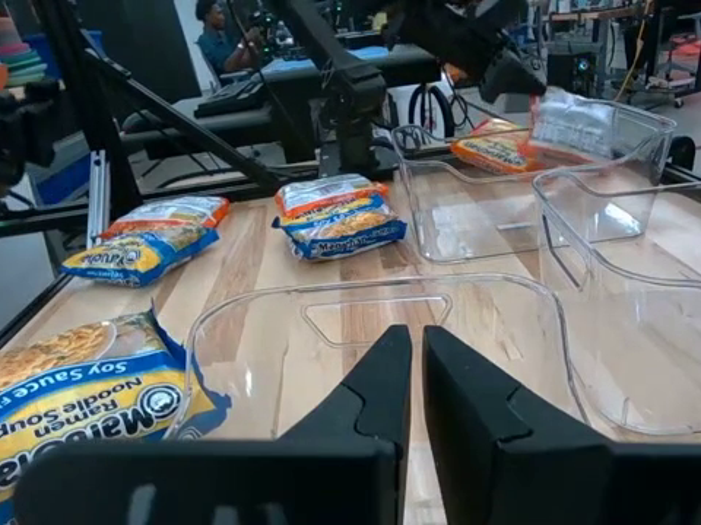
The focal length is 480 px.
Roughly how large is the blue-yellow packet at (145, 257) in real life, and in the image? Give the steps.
True span ≈ 17.7 cm
Endpoints: (61, 268), (199, 251)
Span in the image = sqrt((199 - 61)^2 + (268 - 251)^2) = 139 px
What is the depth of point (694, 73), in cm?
447.8
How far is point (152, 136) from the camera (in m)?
0.832
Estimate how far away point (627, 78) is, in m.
4.325
